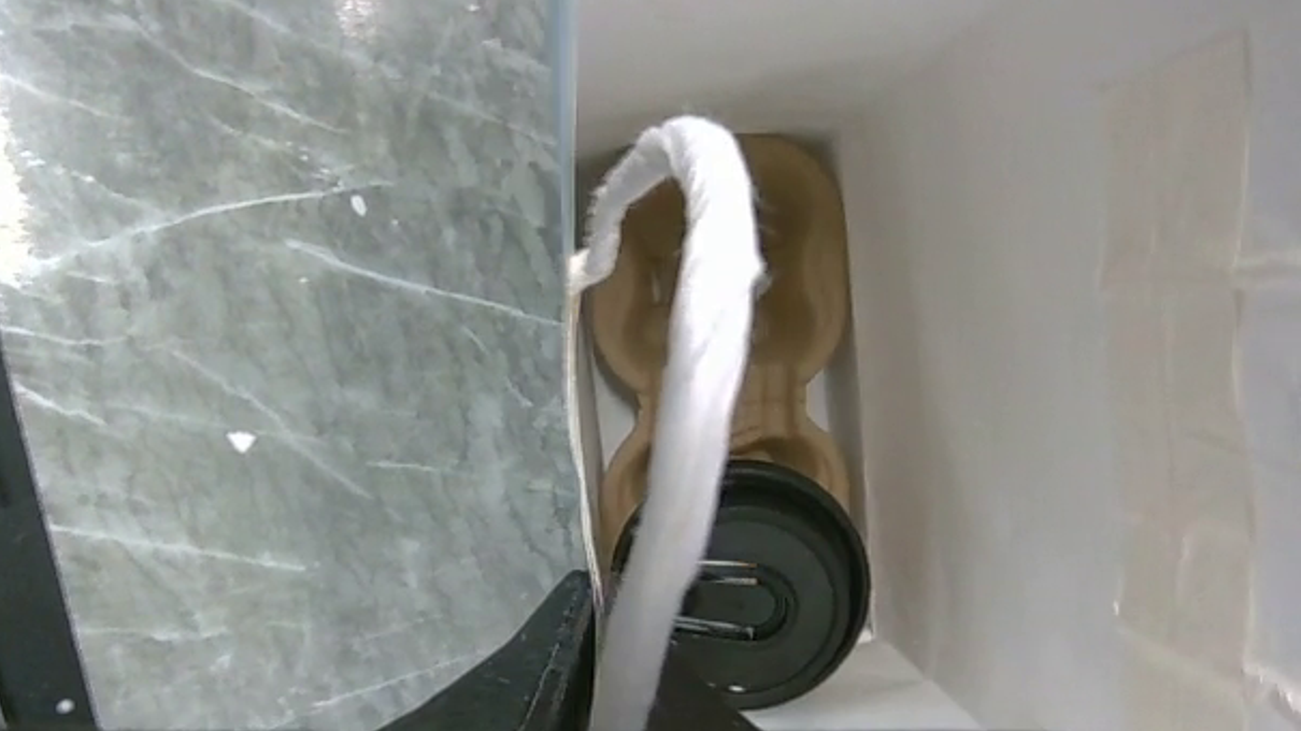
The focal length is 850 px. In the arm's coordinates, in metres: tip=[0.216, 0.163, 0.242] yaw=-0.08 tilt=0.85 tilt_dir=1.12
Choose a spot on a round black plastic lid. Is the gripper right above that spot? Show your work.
Round black plastic lid: pixel (781, 592)
Going straight down, the gripper lands at: (413, 480)
Gap right in the picture ≈ 0.088 m
Gap up in the picture ≈ -0.024 m
Picture right, in the arm's axes = (cos(yaw), sin(yaw)) = (cos(-0.08), sin(-0.08)) = (0.997, -0.080)
Picture up, in the arm's axes = (-sin(yaw), cos(yaw)) = (0.080, 0.997)
Move = gap right × picture right + gap up × picture up = 0.088 × (0.997, -0.080) + (-0.024) × (0.080, 0.997) = (0.086, -0.031) m
Target = tip + move = (0.216, 0.163) + (0.086, -0.031) = (0.302, 0.132) m
Distance to move = √(0.086² + (-0.031)²) = 0.091 m
Lined up (within 0.02 m)? 0.091 ≥ 0.02, so no
